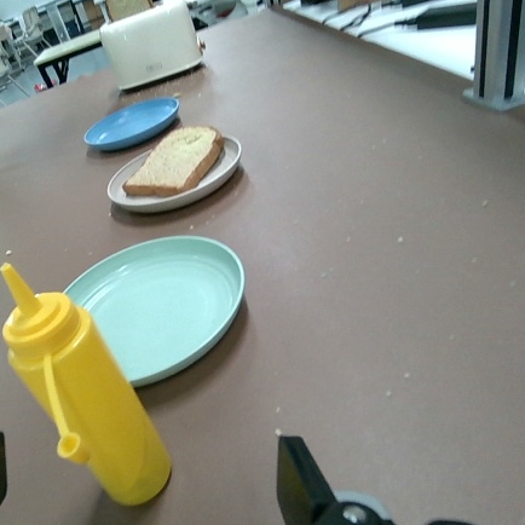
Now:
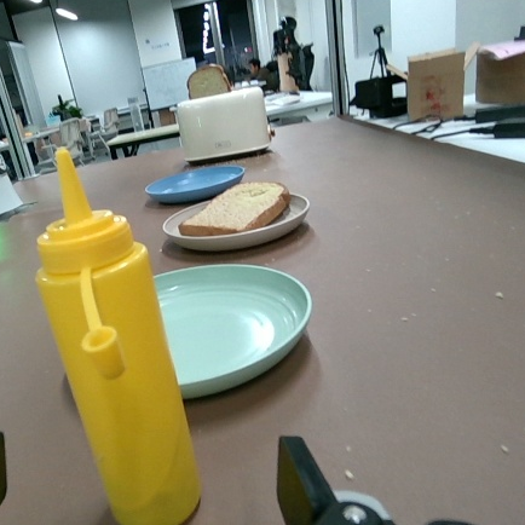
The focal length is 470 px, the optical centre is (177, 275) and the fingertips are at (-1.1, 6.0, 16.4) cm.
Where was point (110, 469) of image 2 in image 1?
[98, 471]
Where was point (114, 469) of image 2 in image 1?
[101, 471]
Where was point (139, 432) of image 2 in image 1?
[114, 446]
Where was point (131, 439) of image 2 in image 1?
[109, 450]
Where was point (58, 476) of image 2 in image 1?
[59, 466]
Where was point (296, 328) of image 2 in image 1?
[234, 302]
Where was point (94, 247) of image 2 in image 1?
[50, 337]
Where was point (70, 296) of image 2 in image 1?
[38, 379]
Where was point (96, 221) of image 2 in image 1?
[46, 314]
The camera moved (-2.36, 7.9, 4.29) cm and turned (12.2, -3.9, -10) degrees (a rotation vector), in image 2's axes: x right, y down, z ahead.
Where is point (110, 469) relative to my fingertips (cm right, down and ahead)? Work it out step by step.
Same point in image 1: (98, 471)
Lens distortion: small
With the camera's turn undone = (98, 471) rotated by (-12.2, 3.9, 10) degrees = (78, 581)
Disparity in y = 581 − 469 = 112 px
Pixels from centre = 581 − 275 = 306 px
Depth = (focal length × move down − pixels from centre × move ahead) / disparity = (470 × 7.9 − 306 × 4.29) / 112 = (3713 − 1312.74) / 112 = 2400.26 / 112 = 21.4 cm
Right of the camera = (x − centre x) × depth / focal length = (110 − 177) × 21.4 / 470 = -3.1 cm
Down from the camera = (y − centre y) × depth / focal length = (469 − 275) × 21.4 / 470 = 8.8 cm
From the fingertips = (right, down, depth) − fingertips = (-3.1, 8.8, 21.4) − (-1.1, 6.0, 16.4) = (-2.0, 2.8, 5.0) cm
Is that point where the fingertips would close? no
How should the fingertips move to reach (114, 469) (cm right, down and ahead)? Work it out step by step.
Same point in image 1: (101, 471)
Lens distortion: small
With the camera's turn undone = (101, 471) rotated by (-12.2, 3.9, 10) degrees = (81, 582)
Disparity in y = 582 − 469 = 113 px
Pixels from centre = 582 − 275 = 307 px
Depth = (focal length × move down − pixels from centre × move ahead) / disparity = (470 × 7.9 − 307 × 4.29) / 113 = (3713 − 1317.03) / 113 = 2395.97 / 113 = 21.2 cm
Right of the camera = (x − centre x) × depth / focal length = (114 − 177) × 21.2 / 470 = -2.8 cm
Down from the camera = (y − centre y) × depth / focal length = (469 − 275) × 21.2 / 470 = 8.8 cm
From the fingertips = (right, down, depth) − fingertips = (-2.8, 8.8, 21.2) − (-1.1, 6.0, 16.4) = (-1.7, 2.8, 4.8) cm
Is that point where the fingertips would close? no
